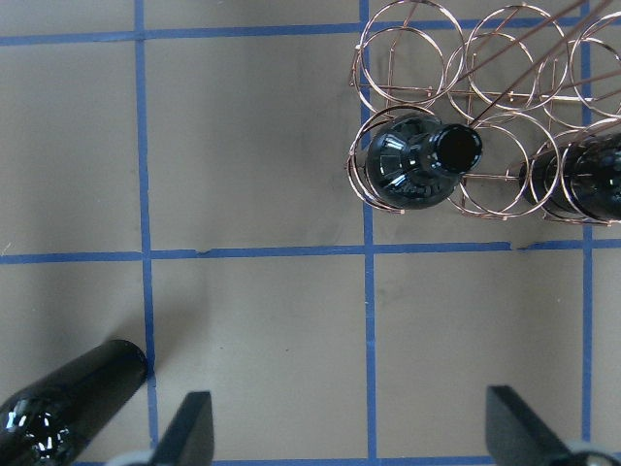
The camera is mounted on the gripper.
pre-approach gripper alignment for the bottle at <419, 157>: Right 2.0 inches, then up 3.7 inches.
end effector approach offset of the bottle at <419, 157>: 4.6 inches.
